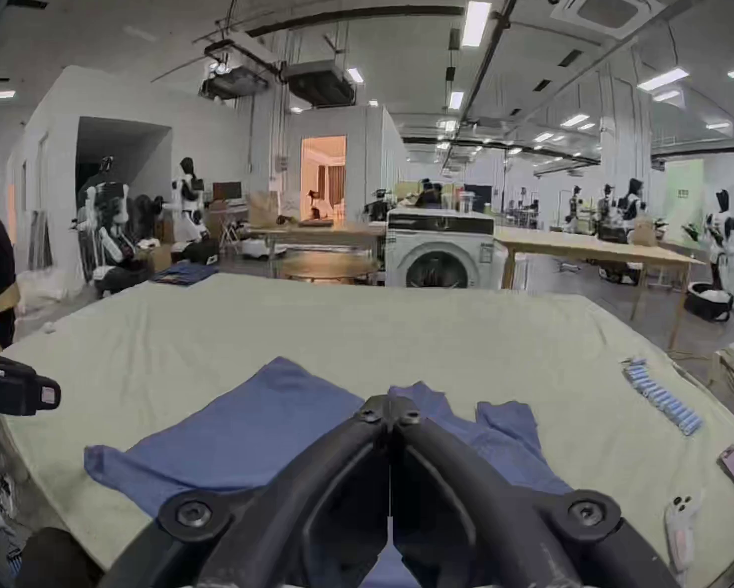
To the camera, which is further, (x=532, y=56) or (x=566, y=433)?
(x=532, y=56)

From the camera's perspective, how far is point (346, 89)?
5.001m

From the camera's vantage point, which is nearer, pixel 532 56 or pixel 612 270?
pixel 612 270

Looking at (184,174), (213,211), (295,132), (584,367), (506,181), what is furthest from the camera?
(506,181)

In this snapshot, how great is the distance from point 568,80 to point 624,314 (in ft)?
25.916

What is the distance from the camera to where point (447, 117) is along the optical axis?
7.212 meters

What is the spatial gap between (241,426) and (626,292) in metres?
4.190

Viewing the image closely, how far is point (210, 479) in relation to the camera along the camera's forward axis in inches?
11.53

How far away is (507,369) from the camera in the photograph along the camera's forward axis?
1.835ft

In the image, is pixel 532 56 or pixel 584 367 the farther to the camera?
pixel 532 56

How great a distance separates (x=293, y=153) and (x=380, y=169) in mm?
2135

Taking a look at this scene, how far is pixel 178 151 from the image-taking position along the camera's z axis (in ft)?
12.937

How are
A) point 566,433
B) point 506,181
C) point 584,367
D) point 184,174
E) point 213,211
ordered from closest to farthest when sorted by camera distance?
point 566,433, point 584,367, point 184,174, point 213,211, point 506,181

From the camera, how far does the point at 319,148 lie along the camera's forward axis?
20.465 feet

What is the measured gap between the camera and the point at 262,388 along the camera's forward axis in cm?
49.2

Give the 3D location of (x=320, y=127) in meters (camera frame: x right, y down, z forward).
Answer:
(-1.151, -3.816, 5.780)

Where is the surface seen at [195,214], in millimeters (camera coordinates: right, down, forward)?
(-2440, -1062, 3430)

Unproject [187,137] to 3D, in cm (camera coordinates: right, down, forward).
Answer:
(-339.5, -278.3, 404.6)

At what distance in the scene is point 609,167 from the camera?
4.179 metres

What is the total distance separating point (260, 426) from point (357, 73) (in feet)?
30.853

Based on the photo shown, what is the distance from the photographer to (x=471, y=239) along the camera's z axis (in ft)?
4.588

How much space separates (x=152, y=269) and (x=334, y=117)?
511.4cm

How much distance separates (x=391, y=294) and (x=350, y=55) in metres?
8.153
